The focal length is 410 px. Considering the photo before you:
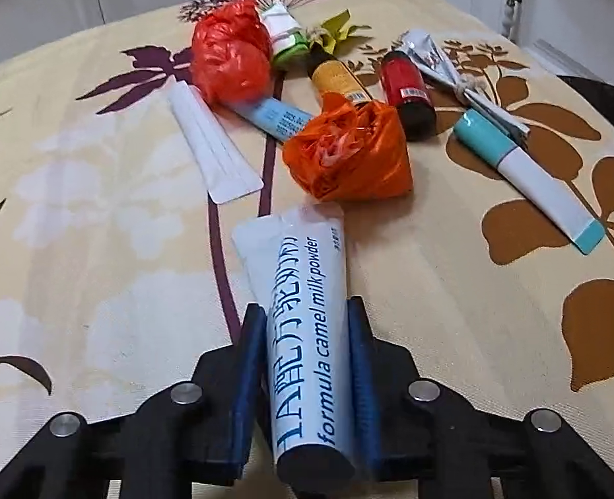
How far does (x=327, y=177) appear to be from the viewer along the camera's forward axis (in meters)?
0.141

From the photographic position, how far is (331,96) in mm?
192

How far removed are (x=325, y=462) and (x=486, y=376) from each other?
0.066 m

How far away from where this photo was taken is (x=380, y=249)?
0.154m

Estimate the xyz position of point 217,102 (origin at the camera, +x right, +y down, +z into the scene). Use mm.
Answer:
(-49, -80, 206)

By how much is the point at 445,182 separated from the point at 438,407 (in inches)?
4.88

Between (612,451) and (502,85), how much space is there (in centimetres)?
22.4

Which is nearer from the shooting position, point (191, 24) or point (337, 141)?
point (337, 141)

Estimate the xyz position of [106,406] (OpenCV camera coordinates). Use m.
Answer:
(-0.066, 0.054, 0.116)

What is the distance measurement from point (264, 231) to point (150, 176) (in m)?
0.075

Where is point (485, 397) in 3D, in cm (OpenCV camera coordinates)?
(5.6, 4.8, 11.4)

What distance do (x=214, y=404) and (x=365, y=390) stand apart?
0.106 ft

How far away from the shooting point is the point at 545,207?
0.157 metres

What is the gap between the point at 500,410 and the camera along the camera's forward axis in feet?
0.363

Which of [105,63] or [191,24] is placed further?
[191,24]

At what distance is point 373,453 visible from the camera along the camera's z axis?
6.9 centimetres

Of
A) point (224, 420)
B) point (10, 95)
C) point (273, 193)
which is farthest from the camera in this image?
point (10, 95)

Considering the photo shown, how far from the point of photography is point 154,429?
0.068 meters

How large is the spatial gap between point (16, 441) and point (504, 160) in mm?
232

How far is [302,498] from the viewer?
0.325 feet

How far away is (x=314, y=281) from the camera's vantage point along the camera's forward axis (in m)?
0.115

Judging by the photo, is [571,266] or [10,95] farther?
[10,95]

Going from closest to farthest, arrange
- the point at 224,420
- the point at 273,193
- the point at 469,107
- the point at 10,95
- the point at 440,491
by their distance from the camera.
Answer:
the point at 440,491
the point at 224,420
the point at 273,193
the point at 469,107
the point at 10,95
